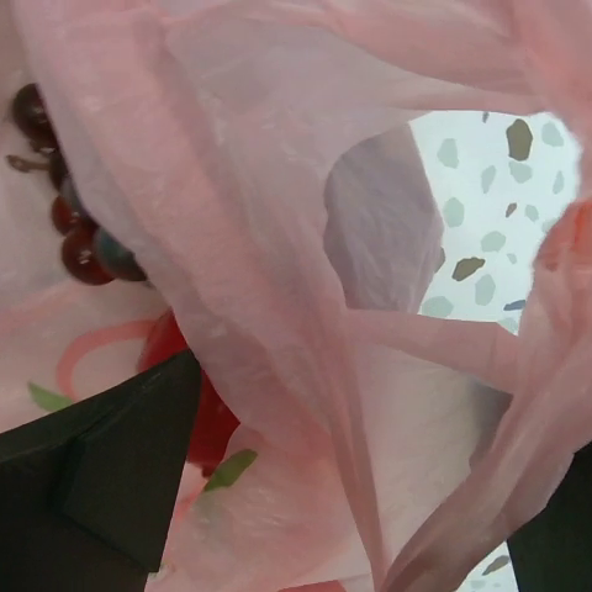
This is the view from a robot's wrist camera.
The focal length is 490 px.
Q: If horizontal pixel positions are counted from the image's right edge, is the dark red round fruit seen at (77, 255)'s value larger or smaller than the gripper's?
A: larger
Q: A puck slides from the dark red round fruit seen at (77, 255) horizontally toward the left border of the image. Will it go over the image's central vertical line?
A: no
